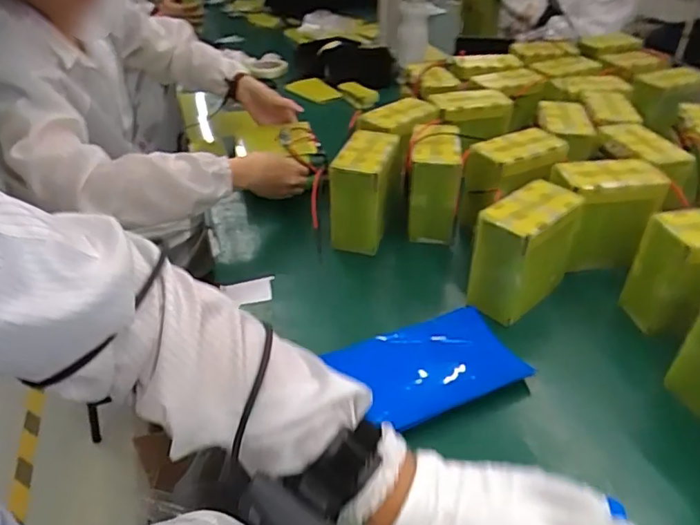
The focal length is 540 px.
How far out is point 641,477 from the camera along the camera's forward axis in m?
0.57

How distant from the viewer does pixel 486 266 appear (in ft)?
2.29

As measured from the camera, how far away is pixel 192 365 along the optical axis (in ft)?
1.12

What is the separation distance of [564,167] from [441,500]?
1.918ft

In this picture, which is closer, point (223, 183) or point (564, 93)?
point (223, 183)

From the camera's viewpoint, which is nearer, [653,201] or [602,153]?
[653,201]

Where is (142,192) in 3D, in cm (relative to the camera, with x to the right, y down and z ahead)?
(-29.6, -10.0, 76.7)

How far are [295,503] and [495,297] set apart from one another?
43.9cm

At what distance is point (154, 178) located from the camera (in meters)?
0.75

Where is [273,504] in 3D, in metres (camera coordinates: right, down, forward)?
(-0.049, 0.155, 0.345)

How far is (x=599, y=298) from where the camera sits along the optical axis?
2.463 ft

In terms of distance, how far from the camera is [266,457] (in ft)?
1.15

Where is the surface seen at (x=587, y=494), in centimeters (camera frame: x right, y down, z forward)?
(16.0, 15.6, 36.2)

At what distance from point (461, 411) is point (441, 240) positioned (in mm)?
328

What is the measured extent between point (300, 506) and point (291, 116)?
81.2 cm

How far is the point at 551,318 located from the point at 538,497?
0.41m

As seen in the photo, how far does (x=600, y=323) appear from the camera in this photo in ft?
2.35

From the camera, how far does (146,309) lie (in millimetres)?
341

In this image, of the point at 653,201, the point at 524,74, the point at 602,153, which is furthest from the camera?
the point at 524,74

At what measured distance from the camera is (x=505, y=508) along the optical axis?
1.121 feet

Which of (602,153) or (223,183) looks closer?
(223,183)

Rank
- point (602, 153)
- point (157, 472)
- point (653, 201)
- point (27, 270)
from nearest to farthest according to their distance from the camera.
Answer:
1. point (27, 270)
2. point (653, 201)
3. point (602, 153)
4. point (157, 472)

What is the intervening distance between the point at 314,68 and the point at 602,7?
101.1 cm
